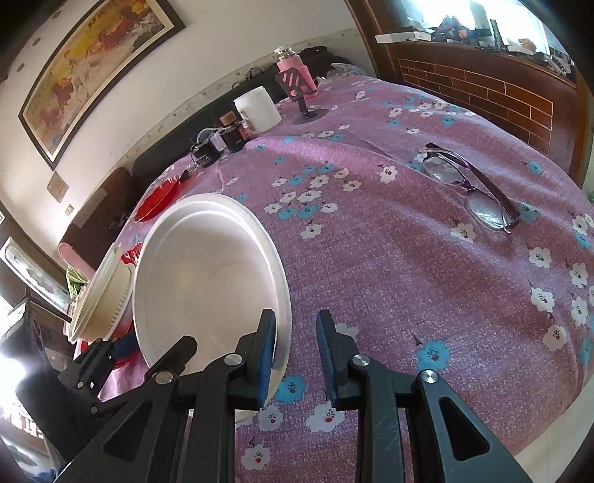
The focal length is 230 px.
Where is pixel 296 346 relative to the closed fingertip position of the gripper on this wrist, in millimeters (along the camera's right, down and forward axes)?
(1, 27, 24)

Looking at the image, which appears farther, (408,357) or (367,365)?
(408,357)

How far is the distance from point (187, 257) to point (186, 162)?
2.114 feet

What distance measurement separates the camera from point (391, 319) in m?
0.136

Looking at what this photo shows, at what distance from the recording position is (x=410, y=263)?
0.155 metres

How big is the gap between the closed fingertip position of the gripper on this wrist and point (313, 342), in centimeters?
3.4

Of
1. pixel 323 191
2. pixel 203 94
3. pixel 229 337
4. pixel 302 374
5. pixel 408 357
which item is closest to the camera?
pixel 408 357

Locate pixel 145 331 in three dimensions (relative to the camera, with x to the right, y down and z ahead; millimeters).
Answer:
(-127, 64, 159)

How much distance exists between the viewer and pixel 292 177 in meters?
0.299

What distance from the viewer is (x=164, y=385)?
61mm

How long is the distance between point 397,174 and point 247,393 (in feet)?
0.729

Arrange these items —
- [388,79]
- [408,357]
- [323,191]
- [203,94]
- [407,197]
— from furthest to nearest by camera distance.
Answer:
1. [203,94]
2. [388,79]
3. [323,191]
4. [407,197]
5. [408,357]

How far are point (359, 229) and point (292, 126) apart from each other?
35.7 centimetres

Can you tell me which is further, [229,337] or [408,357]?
[229,337]

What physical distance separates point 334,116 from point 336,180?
9.15 inches

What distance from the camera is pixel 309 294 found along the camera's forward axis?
177 mm

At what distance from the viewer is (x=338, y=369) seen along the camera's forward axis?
0.249 ft

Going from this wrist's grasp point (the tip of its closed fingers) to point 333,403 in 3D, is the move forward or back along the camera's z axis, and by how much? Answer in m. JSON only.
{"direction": "back", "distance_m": 0.063}

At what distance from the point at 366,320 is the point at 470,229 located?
0.381 feet

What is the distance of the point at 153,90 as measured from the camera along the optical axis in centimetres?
118.5

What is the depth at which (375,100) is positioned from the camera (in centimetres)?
35.7

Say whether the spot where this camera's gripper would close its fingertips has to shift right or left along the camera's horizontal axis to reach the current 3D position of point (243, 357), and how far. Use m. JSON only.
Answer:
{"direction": "left", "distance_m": 0.021}

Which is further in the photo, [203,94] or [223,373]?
[203,94]

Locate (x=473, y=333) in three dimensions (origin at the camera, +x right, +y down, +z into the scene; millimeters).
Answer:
(112, 47, 103)

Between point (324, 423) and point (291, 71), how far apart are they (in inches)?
22.46

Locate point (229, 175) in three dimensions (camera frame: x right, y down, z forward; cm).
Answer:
(-12.0, -15.4, 40.1)

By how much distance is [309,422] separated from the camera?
0.113 metres
